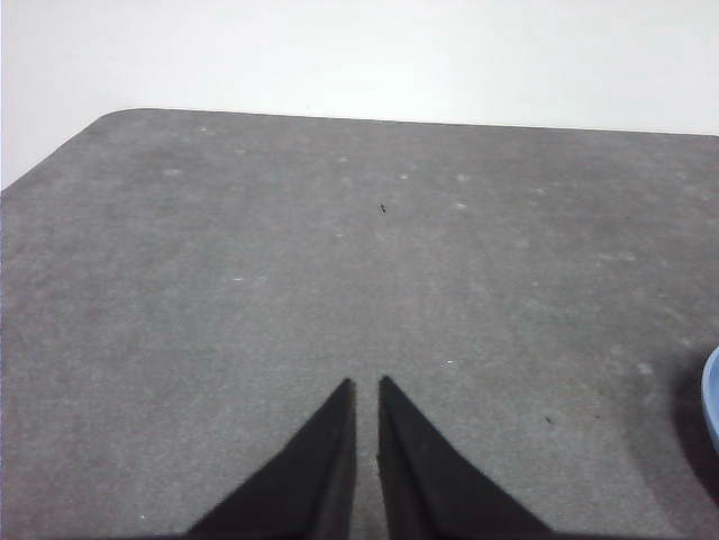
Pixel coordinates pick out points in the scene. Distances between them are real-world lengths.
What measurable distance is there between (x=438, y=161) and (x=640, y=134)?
1.123 ft

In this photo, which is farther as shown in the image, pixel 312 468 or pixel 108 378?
pixel 108 378

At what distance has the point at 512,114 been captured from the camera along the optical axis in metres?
0.725

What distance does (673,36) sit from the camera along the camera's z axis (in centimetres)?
67.7

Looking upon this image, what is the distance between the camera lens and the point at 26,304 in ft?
1.082

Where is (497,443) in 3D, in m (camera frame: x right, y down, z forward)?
(0.066, 0.088, 0.260)

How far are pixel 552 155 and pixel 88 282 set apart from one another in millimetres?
530

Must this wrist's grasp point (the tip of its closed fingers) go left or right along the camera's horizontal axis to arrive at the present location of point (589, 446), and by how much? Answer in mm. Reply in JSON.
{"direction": "right", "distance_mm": 112}

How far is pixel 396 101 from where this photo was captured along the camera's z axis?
0.707 meters

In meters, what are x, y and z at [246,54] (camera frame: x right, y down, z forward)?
(-0.157, -0.279, 0.663)

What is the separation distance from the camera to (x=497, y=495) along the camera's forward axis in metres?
0.074

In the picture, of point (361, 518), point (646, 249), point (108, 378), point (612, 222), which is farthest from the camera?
point (612, 222)

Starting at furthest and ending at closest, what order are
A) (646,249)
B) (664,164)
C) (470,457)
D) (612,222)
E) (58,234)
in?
(664,164)
(612,222)
(646,249)
(58,234)
(470,457)

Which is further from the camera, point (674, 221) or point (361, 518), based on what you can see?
point (674, 221)

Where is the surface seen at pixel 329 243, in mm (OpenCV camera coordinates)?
(-32, -22, 420)

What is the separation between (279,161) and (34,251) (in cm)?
26.0

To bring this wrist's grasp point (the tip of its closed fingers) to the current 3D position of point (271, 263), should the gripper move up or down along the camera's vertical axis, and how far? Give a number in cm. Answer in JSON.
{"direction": "up", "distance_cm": 3.5}

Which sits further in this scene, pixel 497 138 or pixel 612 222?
pixel 497 138

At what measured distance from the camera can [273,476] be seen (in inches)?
3.16

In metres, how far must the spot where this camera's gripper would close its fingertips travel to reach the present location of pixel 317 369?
0.178

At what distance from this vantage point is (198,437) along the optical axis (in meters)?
0.252

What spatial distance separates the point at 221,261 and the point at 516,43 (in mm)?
509

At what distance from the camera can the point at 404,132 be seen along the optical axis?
68.0 centimetres

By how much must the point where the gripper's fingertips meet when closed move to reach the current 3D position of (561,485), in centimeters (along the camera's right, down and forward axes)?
(9.0, 7.2, 11.9)

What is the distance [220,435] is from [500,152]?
50.7 centimetres

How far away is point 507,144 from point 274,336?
1.537 feet

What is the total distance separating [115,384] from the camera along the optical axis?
0.277 m
